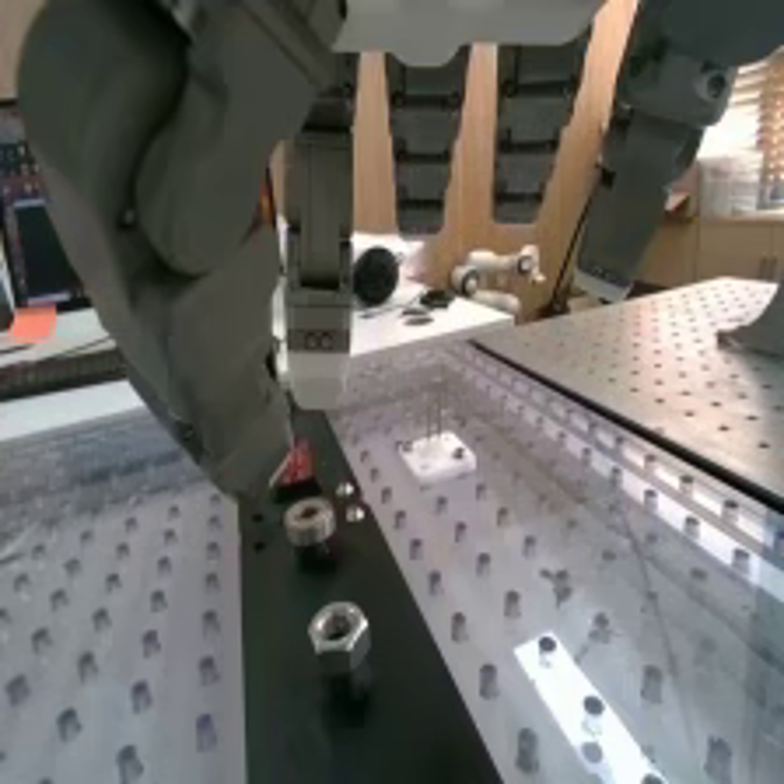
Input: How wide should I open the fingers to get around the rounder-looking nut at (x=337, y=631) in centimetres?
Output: Measured across, the rounder-looking nut at (x=337, y=631) comes to 1.9 centimetres.
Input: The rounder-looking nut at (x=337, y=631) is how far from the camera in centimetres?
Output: The distance from the camera to the rounder-looking nut at (x=337, y=631) is 17.0 centimetres.
